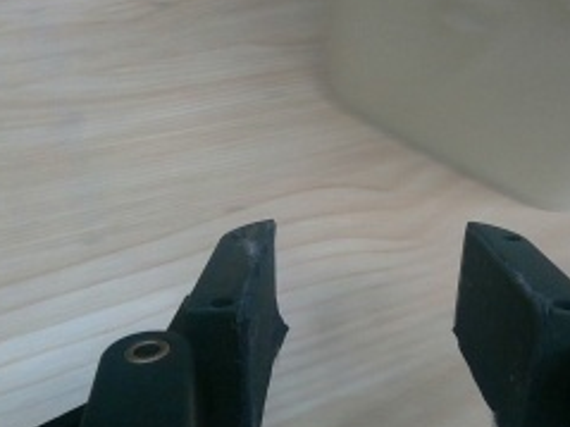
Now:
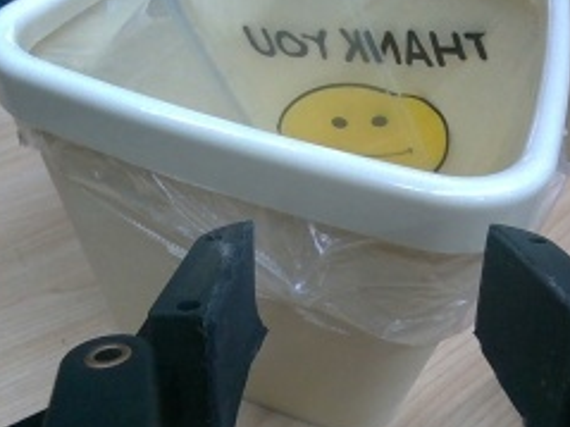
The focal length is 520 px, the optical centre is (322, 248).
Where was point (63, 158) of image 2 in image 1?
out of view
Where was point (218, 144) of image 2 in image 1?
out of view
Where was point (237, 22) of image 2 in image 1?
out of view
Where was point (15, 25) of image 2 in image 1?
out of view
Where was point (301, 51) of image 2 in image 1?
out of view
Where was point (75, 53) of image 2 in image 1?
out of view
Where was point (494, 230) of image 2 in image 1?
on the gripper
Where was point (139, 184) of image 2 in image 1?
out of view
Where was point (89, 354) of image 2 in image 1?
on the gripper
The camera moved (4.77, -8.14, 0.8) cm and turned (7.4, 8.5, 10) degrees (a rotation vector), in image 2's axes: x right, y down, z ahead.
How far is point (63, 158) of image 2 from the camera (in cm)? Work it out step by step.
Same point in image 1: out of view, so can't triangulate
Depth by eye: about 14.6 cm
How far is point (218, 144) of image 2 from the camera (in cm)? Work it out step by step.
Same point in image 1: out of view, so can't triangulate
Depth by eye: about 11.9 cm
